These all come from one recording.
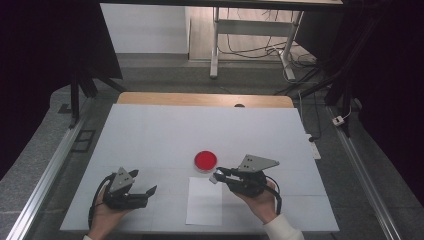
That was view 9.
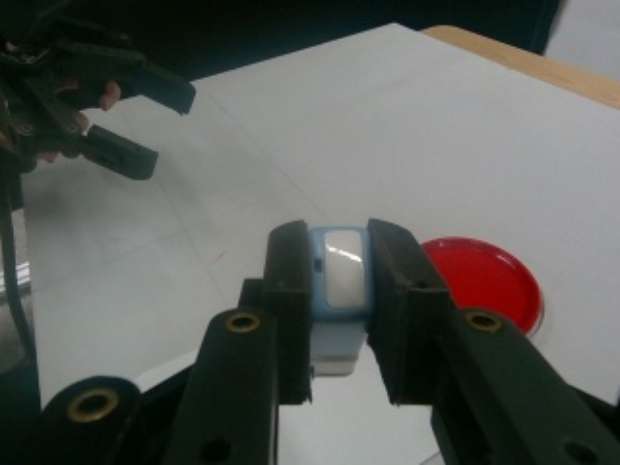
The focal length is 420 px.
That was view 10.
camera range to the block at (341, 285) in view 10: 91 mm
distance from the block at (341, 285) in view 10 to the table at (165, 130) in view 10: 367 mm
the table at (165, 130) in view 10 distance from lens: 408 mm
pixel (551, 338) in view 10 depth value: 223 mm
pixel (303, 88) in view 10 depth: 456 mm
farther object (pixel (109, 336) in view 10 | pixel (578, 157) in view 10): pixel (578, 157) in view 10
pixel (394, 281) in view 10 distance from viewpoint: 79 mm
